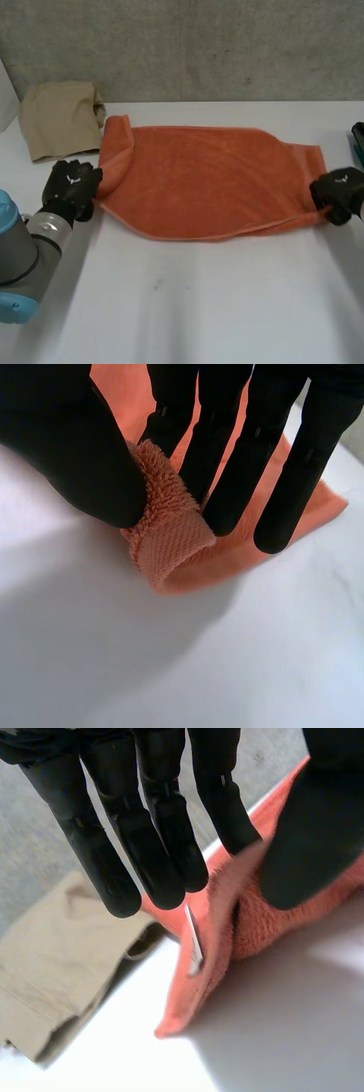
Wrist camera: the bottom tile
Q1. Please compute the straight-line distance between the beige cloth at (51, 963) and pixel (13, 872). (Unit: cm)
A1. 30.6 cm

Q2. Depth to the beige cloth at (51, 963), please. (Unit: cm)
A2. 35.0 cm

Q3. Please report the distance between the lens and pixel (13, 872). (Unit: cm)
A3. 57.3 cm

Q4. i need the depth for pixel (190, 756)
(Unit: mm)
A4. 623 mm

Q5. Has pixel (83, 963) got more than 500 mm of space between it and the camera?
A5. No

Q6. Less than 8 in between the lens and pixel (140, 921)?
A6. No

